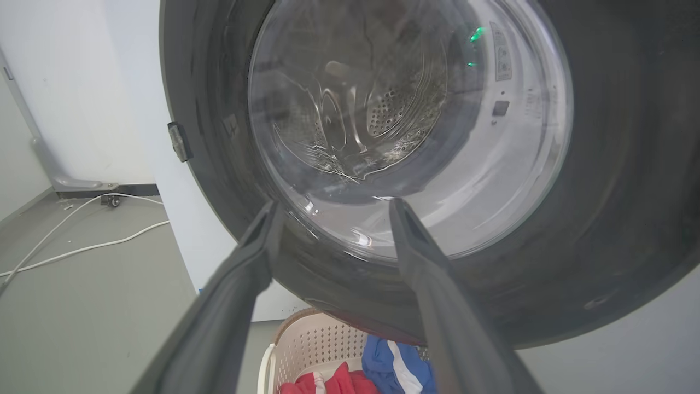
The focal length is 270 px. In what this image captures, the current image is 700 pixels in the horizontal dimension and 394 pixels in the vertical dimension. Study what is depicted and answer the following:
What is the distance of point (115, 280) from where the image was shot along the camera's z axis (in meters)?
0.684

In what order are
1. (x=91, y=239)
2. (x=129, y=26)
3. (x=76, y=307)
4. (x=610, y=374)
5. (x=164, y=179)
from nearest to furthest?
(x=129, y=26), (x=164, y=179), (x=610, y=374), (x=76, y=307), (x=91, y=239)

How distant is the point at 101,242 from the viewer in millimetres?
799

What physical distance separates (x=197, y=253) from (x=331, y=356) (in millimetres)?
312

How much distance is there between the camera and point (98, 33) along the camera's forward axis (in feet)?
2.354

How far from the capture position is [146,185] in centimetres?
99.9

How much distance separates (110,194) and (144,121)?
87.8cm

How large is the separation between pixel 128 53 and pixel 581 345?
0.964 metres

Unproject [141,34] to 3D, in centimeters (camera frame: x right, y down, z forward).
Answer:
(-22.4, -17.0, 28.3)

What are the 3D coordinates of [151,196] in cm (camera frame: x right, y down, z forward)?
(-74.9, 2.5, 101.8)

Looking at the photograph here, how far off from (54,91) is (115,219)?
44.0cm

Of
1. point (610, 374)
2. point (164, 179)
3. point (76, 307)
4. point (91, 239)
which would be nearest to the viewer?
point (164, 179)

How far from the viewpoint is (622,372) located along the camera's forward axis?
515 millimetres

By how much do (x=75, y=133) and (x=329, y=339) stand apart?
1062 mm

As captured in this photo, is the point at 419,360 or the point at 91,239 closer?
the point at 419,360

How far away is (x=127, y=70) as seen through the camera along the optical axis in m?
0.301

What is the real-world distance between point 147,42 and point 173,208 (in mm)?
228

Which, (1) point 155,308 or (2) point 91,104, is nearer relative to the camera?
(1) point 155,308

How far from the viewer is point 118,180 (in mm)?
972

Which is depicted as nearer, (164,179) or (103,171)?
(164,179)

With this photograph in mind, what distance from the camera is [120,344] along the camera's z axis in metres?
0.545

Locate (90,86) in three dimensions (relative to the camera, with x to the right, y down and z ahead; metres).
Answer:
(-0.794, -0.322, 0.797)

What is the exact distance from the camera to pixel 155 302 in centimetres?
63.4
